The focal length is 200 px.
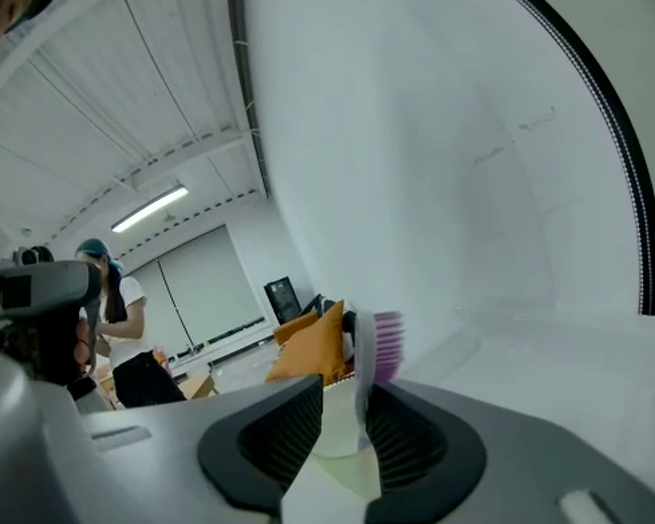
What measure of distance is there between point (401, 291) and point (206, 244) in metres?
4.327

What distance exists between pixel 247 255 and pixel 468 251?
4056mm

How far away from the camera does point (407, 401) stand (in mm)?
70

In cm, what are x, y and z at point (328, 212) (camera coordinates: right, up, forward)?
(0.5, 21.9, 88.4)

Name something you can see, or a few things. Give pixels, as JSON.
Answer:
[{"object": "cup", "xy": [335, 444]}]

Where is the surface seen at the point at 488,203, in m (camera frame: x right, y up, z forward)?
(0.195, 0.077, 0.203)

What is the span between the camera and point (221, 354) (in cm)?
371.2

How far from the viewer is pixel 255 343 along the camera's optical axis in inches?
152.34

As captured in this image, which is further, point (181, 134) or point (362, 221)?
point (181, 134)

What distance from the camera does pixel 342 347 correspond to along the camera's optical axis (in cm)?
84.9

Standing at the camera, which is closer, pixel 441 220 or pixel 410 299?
pixel 441 220

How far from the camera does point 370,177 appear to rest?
0.447 m

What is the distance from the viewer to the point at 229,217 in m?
3.894

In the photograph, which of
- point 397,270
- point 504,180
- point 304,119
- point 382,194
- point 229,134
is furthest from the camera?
point 229,134

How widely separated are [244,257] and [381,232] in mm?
3821

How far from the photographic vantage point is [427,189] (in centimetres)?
29.7

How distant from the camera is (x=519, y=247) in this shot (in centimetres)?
18.0

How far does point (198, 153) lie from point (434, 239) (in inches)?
106.33
